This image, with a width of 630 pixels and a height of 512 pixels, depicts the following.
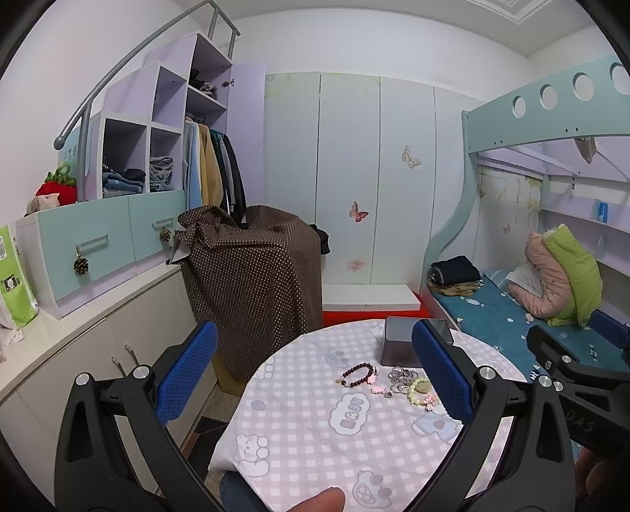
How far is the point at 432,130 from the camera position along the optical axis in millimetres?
1334

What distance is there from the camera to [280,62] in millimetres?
1270

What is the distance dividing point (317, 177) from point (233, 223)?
24.22 inches

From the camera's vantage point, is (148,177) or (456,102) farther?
(456,102)

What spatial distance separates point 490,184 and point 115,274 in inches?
85.12

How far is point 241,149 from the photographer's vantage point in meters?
1.380

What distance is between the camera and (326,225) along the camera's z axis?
1561mm

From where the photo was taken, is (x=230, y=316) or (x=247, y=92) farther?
(x=247, y=92)

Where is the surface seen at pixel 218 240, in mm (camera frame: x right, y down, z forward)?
(-371, -50, 879)

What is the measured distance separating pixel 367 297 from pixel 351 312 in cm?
16.0

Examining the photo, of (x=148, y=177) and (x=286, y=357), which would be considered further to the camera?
(x=148, y=177)

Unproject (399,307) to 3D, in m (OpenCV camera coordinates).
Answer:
(0.490, 0.319, 1.340)

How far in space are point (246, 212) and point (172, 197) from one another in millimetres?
600

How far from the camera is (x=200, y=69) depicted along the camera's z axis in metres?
1.131

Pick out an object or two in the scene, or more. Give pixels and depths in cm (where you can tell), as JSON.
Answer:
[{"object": "chain", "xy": [399, 373]}, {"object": "green bracelet", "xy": [421, 389]}, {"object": "dark bracelet", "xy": [357, 373]}, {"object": "cabinet counter", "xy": [79, 315]}, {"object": "box", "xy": [397, 347], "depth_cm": 42.1}]

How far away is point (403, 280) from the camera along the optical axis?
162.1 centimetres

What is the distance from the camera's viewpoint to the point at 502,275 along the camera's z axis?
1.387 metres

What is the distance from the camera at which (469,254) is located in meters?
1.521
